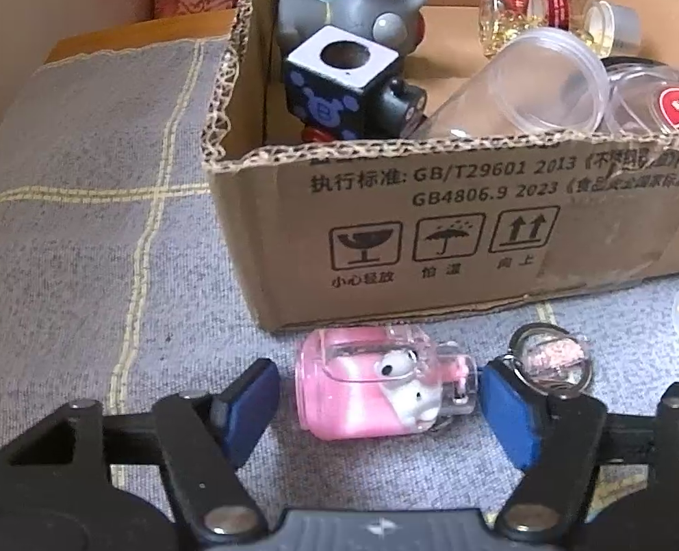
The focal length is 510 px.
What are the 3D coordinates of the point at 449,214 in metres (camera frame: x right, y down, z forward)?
(0.030, -0.017, 0.136)

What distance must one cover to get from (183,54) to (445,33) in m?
0.168

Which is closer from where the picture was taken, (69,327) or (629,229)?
(629,229)

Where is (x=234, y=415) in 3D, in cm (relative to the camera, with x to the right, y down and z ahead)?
(-2.3, 3.1, 10.7)

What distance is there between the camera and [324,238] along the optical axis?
138mm

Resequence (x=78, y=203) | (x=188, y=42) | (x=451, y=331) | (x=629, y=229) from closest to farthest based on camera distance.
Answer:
(x=629, y=229)
(x=451, y=331)
(x=78, y=203)
(x=188, y=42)

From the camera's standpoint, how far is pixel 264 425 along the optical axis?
125mm

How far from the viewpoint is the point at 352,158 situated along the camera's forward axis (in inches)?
4.62

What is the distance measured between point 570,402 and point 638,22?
25.4cm

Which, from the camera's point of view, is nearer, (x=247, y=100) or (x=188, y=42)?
(x=247, y=100)

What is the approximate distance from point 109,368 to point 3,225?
10.6 centimetres

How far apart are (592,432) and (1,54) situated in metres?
0.479

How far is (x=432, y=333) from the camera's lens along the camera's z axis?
17.4cm

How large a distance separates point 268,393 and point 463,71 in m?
0.208

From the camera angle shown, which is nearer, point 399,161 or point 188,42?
point 399,161

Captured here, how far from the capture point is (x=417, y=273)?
0.513 feet

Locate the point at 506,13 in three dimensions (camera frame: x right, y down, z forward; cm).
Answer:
(9.7, -15.6, 26.2)

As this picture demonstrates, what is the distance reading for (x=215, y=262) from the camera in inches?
7.76

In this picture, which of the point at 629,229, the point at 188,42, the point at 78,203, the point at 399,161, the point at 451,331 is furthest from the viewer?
the point at 188,42

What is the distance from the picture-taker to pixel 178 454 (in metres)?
0.080

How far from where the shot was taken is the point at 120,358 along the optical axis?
0.171 metres

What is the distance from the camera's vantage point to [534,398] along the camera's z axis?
104 mm

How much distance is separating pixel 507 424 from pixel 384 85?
0.117 metres
